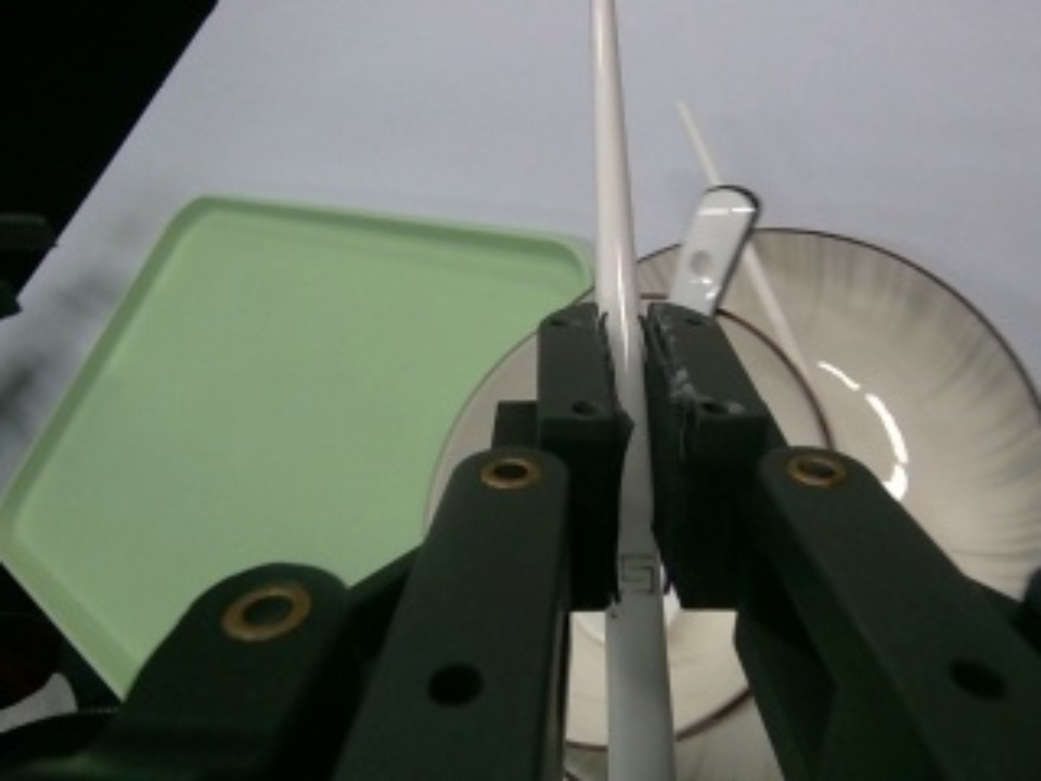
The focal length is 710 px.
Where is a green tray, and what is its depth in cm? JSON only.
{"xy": [313, 327], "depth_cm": 38.7}
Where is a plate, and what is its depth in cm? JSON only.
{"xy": [912, 395], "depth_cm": 21.6}
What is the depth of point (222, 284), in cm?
45.3
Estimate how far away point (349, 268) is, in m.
0.393
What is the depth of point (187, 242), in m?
0.502
